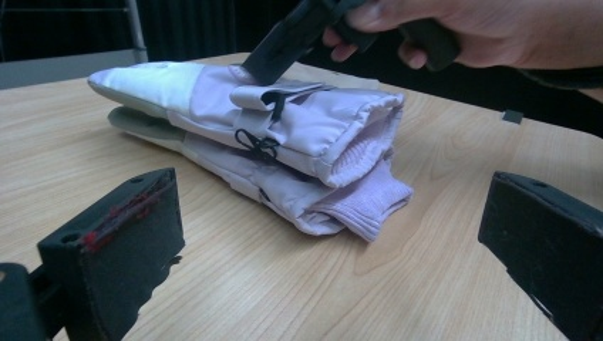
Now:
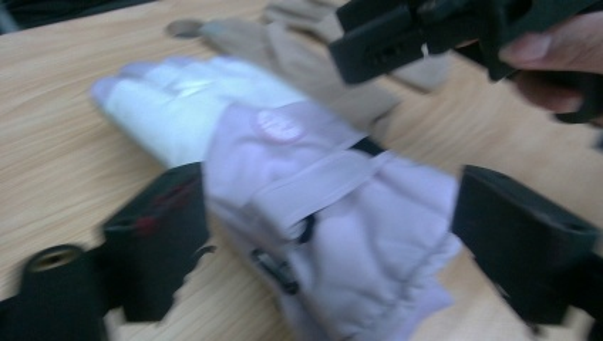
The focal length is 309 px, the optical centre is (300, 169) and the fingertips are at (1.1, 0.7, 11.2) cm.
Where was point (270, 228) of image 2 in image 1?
[248, 105]
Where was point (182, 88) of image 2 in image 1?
[167, 65]
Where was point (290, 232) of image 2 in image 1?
[264, 103]
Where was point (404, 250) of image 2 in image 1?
[352, 106]
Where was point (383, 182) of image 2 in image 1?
[331, 91]
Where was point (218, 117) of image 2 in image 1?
[199, 69]
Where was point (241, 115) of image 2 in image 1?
[217, 68]
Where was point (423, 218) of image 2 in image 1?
[361, 94]
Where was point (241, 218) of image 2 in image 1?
[225, 124]
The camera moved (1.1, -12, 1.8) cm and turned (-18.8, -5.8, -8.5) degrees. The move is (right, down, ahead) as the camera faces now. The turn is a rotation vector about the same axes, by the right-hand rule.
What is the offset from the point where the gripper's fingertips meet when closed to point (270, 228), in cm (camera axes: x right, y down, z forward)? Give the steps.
In image 1: (248, 105)
Lens distortion: small
Without the rotation = (248, 105) rotated by (18.8, 5.8, 8.5) degrees = (294, -17)
Shift in y = -17 − 228 = -245 px
Pixels from centre = -17 − 169 = -186 px
Depth = (focal length × move down − pixels from centre × move ahead) ÷ shift = (309 × (-12) − (-186) × 1.8) ÷ (-245) = (-3708 − (-334.8)) ÷ (-245) = -3373.2 ÷ (-245) = 13.8 cm
Right of the camera = (x − centre x) × depth ÷ focal length = (270 − 300) × 13.8 ÷ 309 = -1.3 cm
Down from the camera = (y − centre y) × depth ÷ focal length = (228 − 169) × 13.8 ÷ 309 = 2.6 cm
From the fingertips = (right, down, depth) − fingertips = (-1.3, 2.6, 13.8) − (1.1, 0.7, 11.2) = (-2.4, 1.9, 2.6) cm
Between the fingers? no
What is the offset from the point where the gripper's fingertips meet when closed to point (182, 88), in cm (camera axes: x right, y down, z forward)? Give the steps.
In image 1: (167, 65)
Lens distortion: small
Without the rotation = (167, 65) rotated by (18.8, 5.8, 8.5) degrees = (208, -81)
Shift in y = -81 − 88 = -169 px
Pixels from centre = -81 − 169 = -250 px
Depth = (focal length × move down − pixels from centre × move ahead) ÷ shift = (309 × (-12) − (-250) × 1.8) ÷ (-169) = (-3708 − (-450)) ÷ (-169) = -3258 ÷ (-169) = 19.3 cm
Right of the camera = (x − centre x) × depth ÷ focal length = (182 − 300) × 19.3 ÷ 309 = -7.4 cm
Down from the camera = (y − centre y) × depth ÷ focal length = (88 − 169) × 19.3 ÷ 309 = -5.1 cm
From the fingertips = (right, down, depth) − fingertips = (-7.4, -5.1, 19.3) − (1.1, 0.7, 11.2) = (-8.5, -5.8, 8.1) cm
Between the fingers? no
